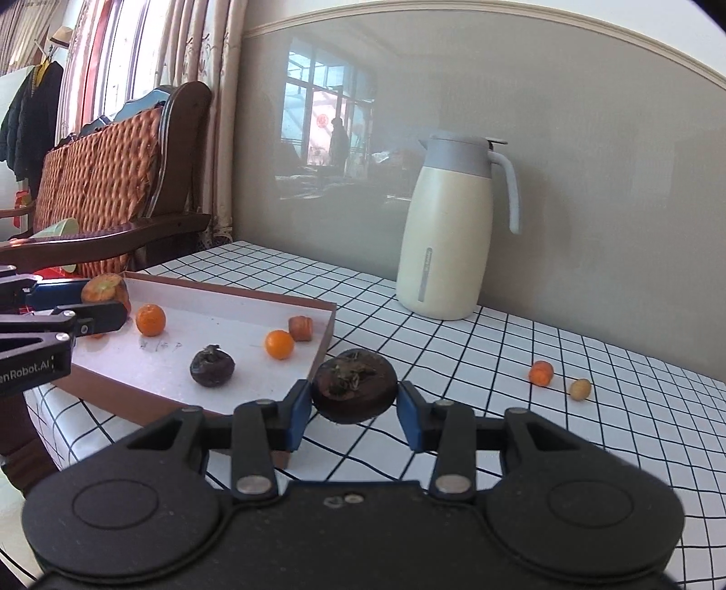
Can you tell me which is farther away, the point at (211,390) or the point at (578,363)?

The point at (578,363)

How far off is the point at (578,363) from the point at (276,138)? Answer in centimetres.

Roughly 73.7 cm

need distance the point at (227,373) to the point at (629,374)
Answer in centimetres.

Roughly 54.6 cm

So is the point at (276,138) further from the camera than 30 cm, would you say? (yes/no)

Yes

the depth at the point at (227,373)? Answer in centimetres.

Roughly 30.6 cm

Find the real distance, not the image one, between the point at (211,390) and the point at (479,431). Answer in centimetres.

Roughly 27.9 cm

The point at (629,374) is how far from the camera? Answer in centimetres.

Roughly 38.2 cm

